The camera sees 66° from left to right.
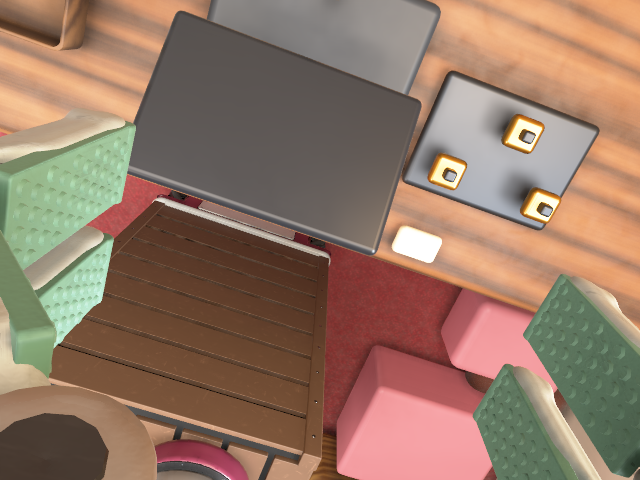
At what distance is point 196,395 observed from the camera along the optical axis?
2.495ft

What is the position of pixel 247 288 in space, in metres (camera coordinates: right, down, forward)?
(-0.161, 0.108, 1.089)

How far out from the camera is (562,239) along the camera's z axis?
0.590m

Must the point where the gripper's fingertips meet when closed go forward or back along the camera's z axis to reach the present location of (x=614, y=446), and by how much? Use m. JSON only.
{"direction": "back", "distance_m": 0.036}

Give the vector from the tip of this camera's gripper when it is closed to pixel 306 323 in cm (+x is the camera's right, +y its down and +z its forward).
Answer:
(-3.0, 16.5, 91.7)

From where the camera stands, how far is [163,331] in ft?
2.842

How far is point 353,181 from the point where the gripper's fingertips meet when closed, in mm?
248

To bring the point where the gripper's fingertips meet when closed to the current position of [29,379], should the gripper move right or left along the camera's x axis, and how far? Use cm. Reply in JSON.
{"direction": "left", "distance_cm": 2.9}

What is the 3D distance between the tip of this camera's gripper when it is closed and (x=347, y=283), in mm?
1464

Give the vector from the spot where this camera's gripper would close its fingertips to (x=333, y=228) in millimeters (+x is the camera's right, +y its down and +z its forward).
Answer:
(9, -21, 235)

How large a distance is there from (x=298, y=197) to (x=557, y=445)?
272 millimetres

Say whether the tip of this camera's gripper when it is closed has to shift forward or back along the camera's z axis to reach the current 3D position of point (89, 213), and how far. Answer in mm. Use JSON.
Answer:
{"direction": "back", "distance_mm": 25}

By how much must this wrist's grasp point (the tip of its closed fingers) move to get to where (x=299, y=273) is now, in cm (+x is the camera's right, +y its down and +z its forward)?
(-5.3, 7.2, 110.8)

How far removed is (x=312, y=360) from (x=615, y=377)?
2.837 ft

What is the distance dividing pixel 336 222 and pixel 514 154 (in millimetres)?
277

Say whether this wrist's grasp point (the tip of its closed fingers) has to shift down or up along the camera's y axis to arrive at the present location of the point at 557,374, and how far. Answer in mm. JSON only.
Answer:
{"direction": "down", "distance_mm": 19}

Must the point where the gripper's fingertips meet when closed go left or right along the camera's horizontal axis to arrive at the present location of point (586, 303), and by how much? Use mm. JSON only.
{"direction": "right", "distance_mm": 60}

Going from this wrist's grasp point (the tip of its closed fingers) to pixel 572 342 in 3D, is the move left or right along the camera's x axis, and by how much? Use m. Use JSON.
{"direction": "right", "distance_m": 0.057}

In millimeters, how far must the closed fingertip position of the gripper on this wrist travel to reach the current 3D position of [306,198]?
238

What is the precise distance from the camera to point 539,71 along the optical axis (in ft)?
1.695
